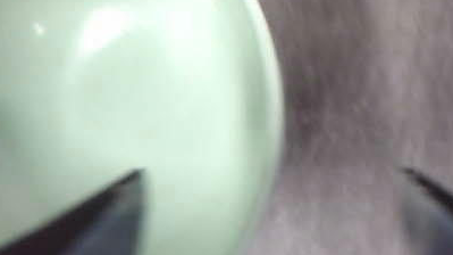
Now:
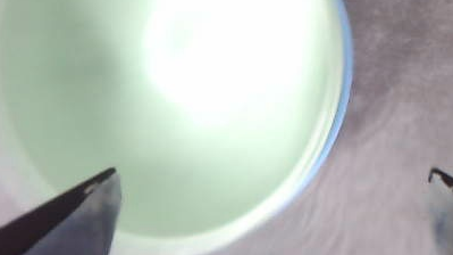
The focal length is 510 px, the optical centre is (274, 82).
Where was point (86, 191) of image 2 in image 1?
on the gripper
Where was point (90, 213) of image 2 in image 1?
on the gripper
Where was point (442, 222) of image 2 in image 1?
on the gripper
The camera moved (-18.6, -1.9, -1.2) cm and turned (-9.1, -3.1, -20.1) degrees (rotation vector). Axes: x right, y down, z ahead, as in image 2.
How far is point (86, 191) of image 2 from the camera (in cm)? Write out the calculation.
In image 1: it moves with the camera, so can't triangulate
Depth ≈ 11.3 cm
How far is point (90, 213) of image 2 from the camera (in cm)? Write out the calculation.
In image 1: it moves with the camera, so can't triangulate
Depth ≈ 11.1 cm
